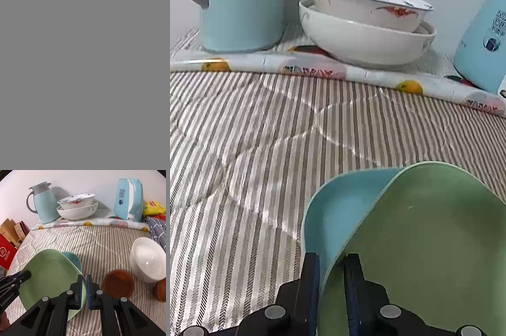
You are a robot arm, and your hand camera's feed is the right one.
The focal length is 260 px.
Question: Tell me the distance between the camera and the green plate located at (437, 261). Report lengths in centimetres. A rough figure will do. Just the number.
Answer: 14

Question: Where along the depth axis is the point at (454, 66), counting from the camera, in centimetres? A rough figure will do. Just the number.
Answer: 41

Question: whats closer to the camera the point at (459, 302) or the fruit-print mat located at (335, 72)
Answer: point at (459, 302)

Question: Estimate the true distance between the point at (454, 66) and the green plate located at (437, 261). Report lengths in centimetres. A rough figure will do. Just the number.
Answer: 39

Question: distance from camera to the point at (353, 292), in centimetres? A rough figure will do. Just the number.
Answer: 9

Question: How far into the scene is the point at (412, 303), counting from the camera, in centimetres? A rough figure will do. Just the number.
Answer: 13

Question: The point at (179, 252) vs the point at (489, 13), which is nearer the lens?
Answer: point at (179, 252)

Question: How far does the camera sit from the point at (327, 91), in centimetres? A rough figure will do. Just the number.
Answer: 30

